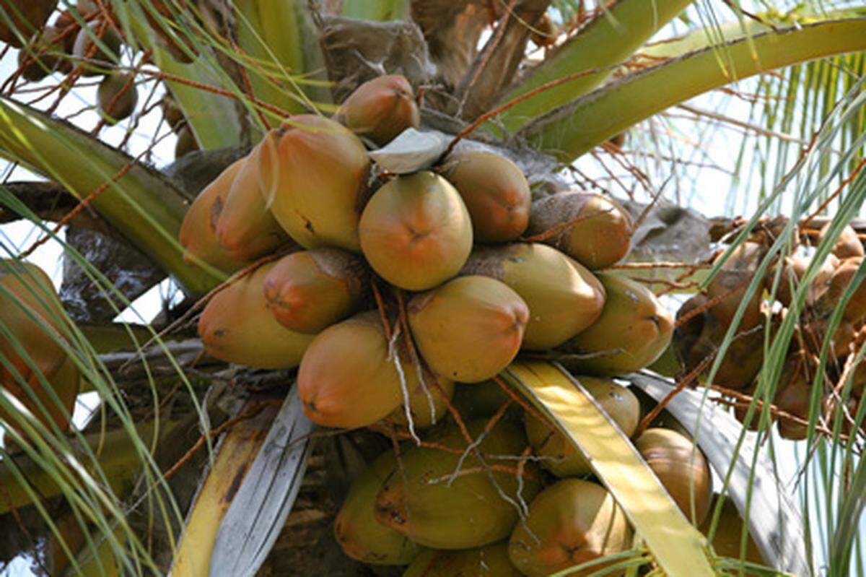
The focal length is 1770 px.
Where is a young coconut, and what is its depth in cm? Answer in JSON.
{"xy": [460, 497], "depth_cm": 243.1}
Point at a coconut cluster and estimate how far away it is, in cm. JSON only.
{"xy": [436, 335], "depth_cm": 232.3}
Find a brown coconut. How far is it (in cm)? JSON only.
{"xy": [544, 289], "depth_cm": 243.2}
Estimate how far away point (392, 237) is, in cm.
229.4
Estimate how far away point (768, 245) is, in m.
2.87
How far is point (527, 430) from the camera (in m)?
2.49
